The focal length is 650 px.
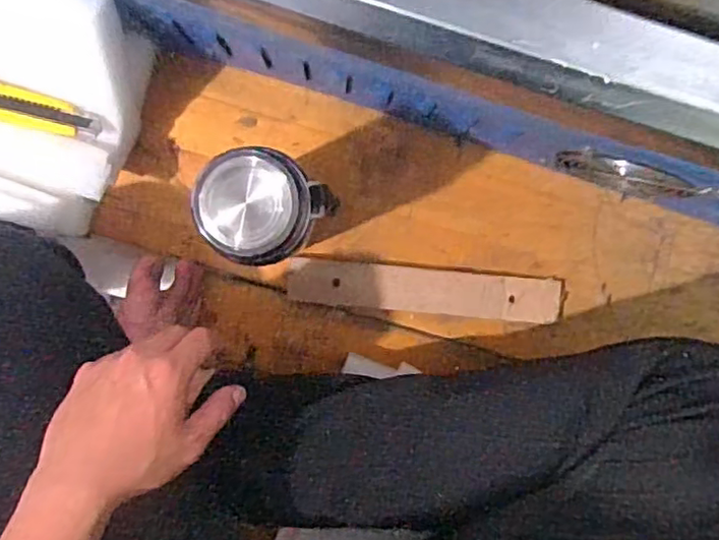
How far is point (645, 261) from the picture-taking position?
64.6 cm

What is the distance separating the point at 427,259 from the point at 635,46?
285 mm

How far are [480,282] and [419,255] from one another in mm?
65

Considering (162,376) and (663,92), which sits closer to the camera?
(663,92)

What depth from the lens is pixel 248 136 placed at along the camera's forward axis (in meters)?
0.625

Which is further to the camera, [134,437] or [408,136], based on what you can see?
[408,136]

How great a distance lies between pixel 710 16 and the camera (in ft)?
1.203

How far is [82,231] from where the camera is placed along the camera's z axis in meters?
0.605

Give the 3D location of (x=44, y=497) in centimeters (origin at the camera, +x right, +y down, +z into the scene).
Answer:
(-19.0, 13.7, 38.7)

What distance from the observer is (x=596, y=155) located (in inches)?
19.38

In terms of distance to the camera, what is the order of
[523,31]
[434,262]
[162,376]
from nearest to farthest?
[523,31] < [162,376] < [434,262]

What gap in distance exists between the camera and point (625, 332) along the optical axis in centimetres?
65.2

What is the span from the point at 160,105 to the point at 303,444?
343mm

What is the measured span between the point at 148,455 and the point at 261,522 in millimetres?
139

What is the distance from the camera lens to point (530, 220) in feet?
2.074

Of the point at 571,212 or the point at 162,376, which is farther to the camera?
the point at 571,212

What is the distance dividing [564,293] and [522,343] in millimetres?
64

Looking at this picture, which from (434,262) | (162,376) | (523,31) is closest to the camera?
(523,31)

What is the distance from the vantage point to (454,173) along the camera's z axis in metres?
0.630

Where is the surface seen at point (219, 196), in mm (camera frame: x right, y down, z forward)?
(-85, -44, 389)

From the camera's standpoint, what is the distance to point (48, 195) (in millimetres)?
596

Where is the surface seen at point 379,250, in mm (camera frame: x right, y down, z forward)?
(19, -19, 622)

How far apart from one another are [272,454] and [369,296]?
6.99 inches
